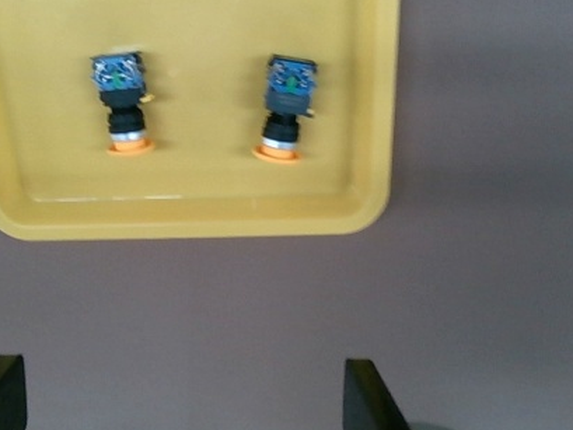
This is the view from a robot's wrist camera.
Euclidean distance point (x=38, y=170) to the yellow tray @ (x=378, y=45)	30cm.
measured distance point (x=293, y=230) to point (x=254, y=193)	5cm.
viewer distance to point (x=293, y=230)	45cm.
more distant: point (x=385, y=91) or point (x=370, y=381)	Point (x=385, y=91).
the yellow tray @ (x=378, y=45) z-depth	40cm.
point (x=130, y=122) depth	40cm.
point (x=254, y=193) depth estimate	46cm.
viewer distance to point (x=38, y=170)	45cm.
